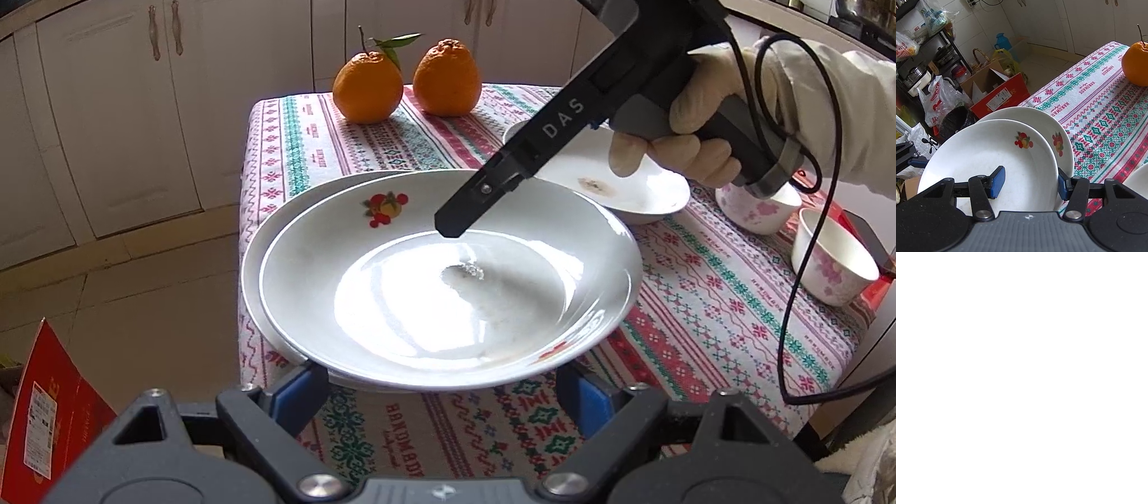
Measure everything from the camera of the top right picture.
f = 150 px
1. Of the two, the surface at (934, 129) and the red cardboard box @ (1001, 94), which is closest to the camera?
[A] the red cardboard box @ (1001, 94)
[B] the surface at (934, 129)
[A] the red cardboard box @ (1001, 94)
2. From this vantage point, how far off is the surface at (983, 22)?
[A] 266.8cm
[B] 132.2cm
[B] 132.2cm
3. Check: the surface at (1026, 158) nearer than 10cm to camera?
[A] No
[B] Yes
[A] No
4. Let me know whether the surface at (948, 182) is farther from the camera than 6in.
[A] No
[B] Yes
[A] No
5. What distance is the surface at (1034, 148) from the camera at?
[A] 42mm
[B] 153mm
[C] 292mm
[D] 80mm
[B] 153mm
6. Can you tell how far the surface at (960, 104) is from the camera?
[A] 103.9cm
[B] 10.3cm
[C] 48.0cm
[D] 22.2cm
[A] 103.9cm
